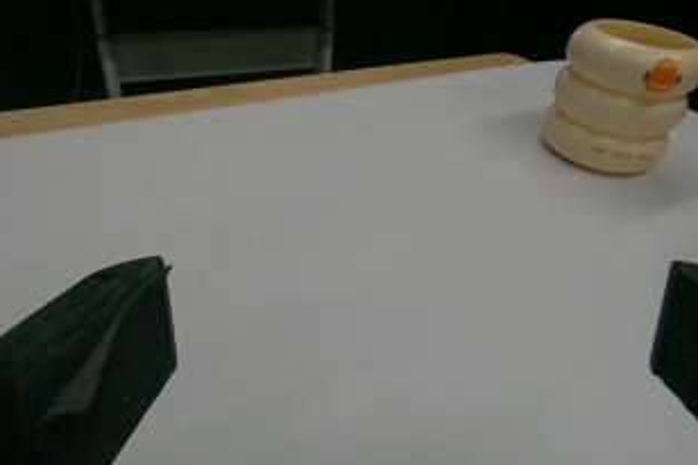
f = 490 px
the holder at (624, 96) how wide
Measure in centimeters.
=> 9.9 centimeters.
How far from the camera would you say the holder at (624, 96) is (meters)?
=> 0.361 meters.
